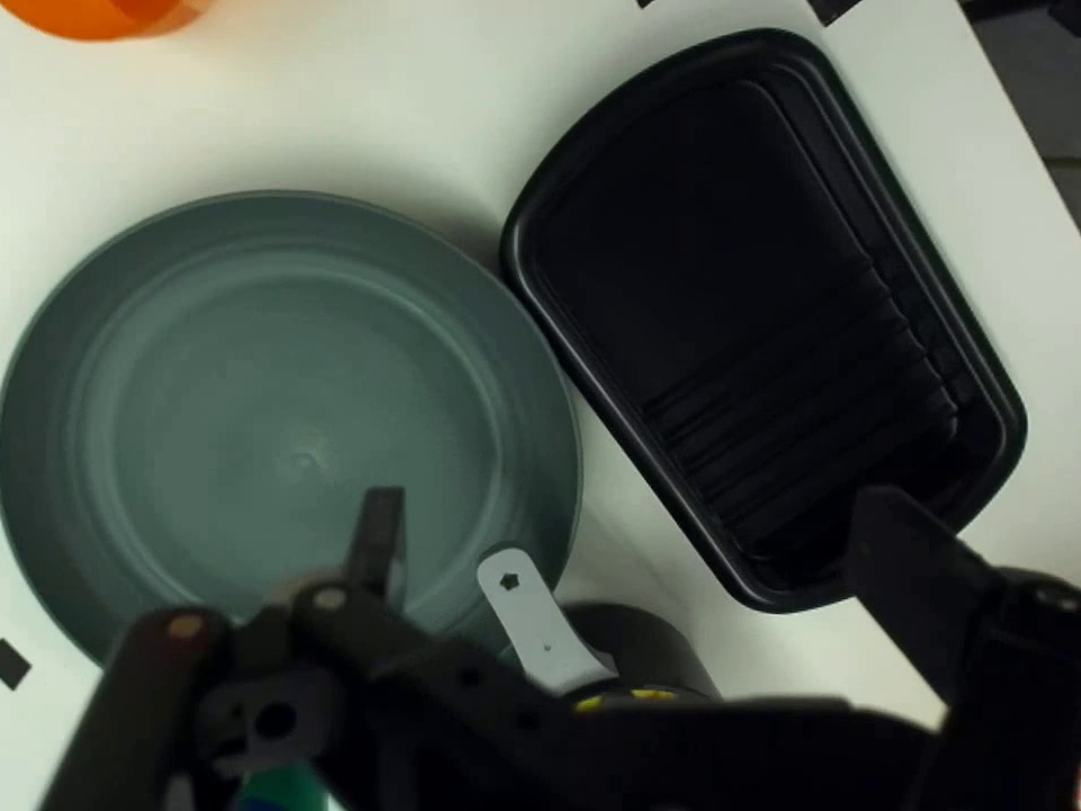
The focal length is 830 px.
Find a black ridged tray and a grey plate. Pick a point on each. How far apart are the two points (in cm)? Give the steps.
Black ridged tray: pixel (721, 248), depth ≈ 36.5 cm
Grey plate: pixel (282, 371), depth ≈ 37.4 cm
Offset across the image ≈ 20.3 cm
Depth offset = 37.4 - 36.5 = 0.9 cm
Total distance = √(offset across the image² + depth offset²) = √(20.3² + 0.9²) = 20.3 cm
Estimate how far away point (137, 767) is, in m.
0.084
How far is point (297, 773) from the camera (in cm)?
37.3
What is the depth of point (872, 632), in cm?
42.9
